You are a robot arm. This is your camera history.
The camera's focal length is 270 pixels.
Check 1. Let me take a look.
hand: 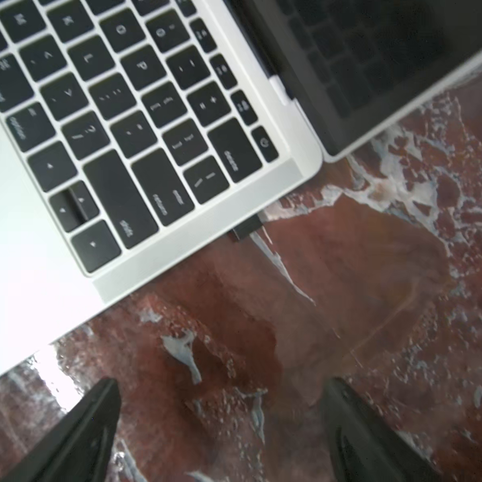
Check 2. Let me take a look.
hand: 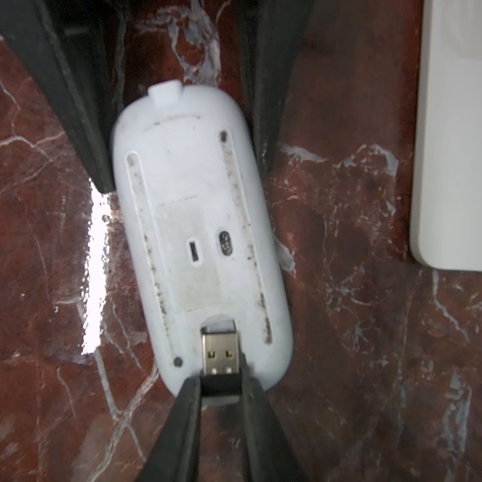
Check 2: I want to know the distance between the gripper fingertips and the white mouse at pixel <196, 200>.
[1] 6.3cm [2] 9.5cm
1

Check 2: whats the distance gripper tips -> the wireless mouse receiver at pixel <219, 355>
1.4cm

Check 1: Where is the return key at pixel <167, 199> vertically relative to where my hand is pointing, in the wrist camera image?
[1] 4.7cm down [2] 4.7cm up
2

